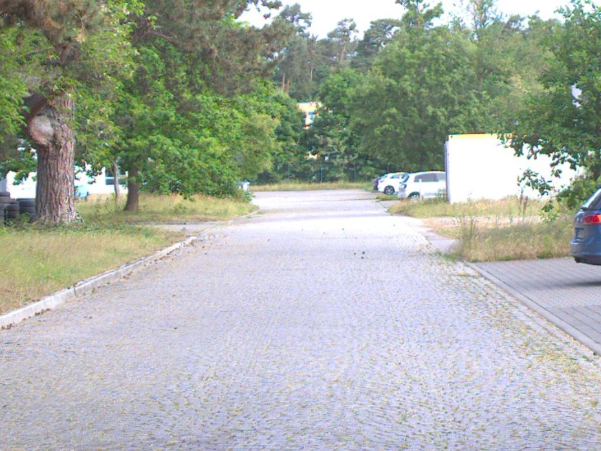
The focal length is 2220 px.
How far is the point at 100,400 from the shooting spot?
15.9 metres

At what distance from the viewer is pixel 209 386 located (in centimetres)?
1665

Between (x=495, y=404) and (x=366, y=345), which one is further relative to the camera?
(x=366, y=345)

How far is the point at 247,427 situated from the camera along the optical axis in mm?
13788

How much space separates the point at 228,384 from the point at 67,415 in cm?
201

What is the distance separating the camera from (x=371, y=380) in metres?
16.9

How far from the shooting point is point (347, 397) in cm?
1547

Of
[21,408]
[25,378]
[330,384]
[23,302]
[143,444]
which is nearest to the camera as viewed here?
[143,444]

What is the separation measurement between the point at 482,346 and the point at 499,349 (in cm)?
29

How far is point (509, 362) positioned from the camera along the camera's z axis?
739 inches

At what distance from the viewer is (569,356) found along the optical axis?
1978 cm

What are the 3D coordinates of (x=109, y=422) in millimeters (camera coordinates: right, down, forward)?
(-1238, 1266, 14373)

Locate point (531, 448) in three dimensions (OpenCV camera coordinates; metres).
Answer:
(1.33, 1.28, 12.77)

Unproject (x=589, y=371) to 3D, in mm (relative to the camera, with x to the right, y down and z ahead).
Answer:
(2384, 1191, 18252)

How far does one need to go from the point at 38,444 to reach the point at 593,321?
39.4ft

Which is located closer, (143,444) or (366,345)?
(143,444)

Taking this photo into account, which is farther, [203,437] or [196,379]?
[196,379]

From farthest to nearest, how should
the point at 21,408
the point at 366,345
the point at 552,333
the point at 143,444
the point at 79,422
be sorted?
1. the point at 552,333
2. the point at 366,345
3. the point at 21,408
4. the point at 79,422
5. the point at 143,444

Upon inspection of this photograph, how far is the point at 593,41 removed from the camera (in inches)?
1640

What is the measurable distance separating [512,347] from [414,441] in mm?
7607

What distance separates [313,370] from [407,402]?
260 centimetres

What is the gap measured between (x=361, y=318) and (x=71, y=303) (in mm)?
5726

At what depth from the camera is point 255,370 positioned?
58.8 feet
